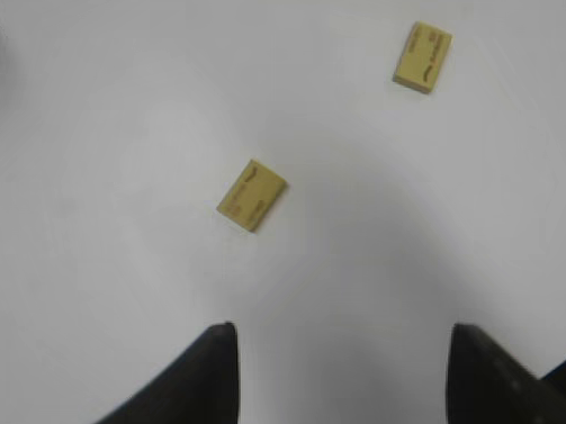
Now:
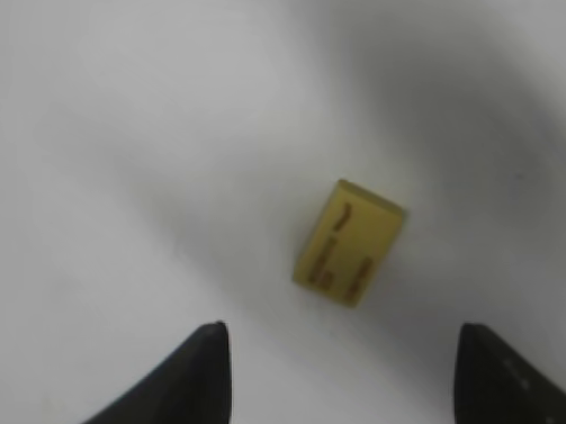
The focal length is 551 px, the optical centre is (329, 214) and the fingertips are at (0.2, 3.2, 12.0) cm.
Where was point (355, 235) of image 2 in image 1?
[256, 186]
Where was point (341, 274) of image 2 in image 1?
[245, 208]
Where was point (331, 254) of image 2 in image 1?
[241, 195]
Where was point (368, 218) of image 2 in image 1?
[265, 178]
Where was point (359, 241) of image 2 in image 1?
[258, 189]
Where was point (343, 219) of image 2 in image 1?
[251, 176]
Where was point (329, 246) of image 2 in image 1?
[240, 190]
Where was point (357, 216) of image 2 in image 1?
[259, 175]
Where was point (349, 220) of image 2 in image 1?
[254, 177]
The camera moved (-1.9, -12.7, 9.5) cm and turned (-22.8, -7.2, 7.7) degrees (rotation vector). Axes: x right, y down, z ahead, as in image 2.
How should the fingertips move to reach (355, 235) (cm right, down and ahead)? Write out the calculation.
Match in image 1: (256, 186)
Lens distortion: small
Corrected for the turn = (256, 186) rotated by (22.8, 7.2, -7.7) degrees = (303, -43)
Disparity in y = -43 - 235 = -278 px
Pixels from centre = -43 - 214 = -257 px
Depth = (focal length * move down - pixels from centre * move ahead) / disparity = (551 * (-12.7) - (-257) * 9.5) / (-278) = (-6997.7 - (-2441.5)) / (-278) = -4556.2 / (-278) = 16.4 cm
Right of the camera = (x - centre x) * depth / focal length = (355 - 329) * 16.4 / 551 = 0.8 cm
Down from the camera = (y - centre y) * depth / focal length = (235 - 214) * 16.4 / 551 = 0.6 cm
Offset = (right, down, depth) - fingertips = (0.8, 0.6, 16.4) - (0.2, 3.2, 12.0) = (0.6, -2.6, 4.4) cm
Would the fingertips close on that exact spot? no
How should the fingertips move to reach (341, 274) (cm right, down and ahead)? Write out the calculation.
Match in image 1: (245, 208)
Lens distortion: small
Corrected for the turn = (245, 208) rotated by (22.8, 7.2, -7.7) degrees = (296, -15)
Disparity in y = -15 - 274 = -289 px
Pixels from centre = -15 - 214 = -229 px
Depth = (focal length * move down - pixels from centre * move ahead) / disparity = (551 * (-12.7) - (-229) * 9.5) / (-289) = (-6997.7 - (-2175.5)) / (-289) = -4822.2 / (-289) = 16.7 cm
Right of the camera = (x - centre x) * depth / focal length = (341 - 329) * 16.7 / 551 = 0.4 cm
Down from the camera = (y - centre y) * depth / focal length = (274 - 214) * 16.7 / 551 = 1.8 cm
Offset = (right, down, depth) - fingertips = (0.4, 1.8, 16.7) - (0.2, 3.2, 12.0) = (0.2, -1.4, 4.7) cm
Would the fingertips close on that exact spot? no
